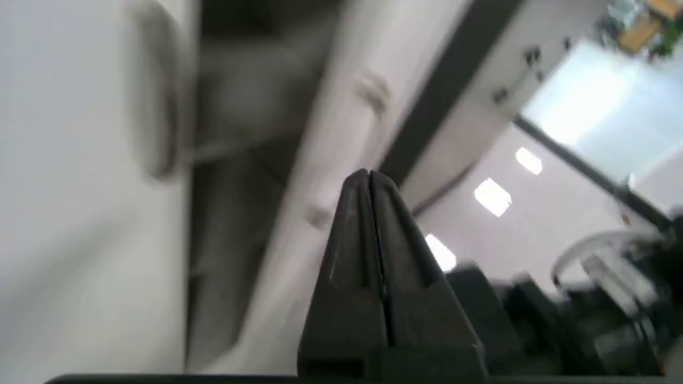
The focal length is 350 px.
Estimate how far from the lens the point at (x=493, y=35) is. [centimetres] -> about 45 cm
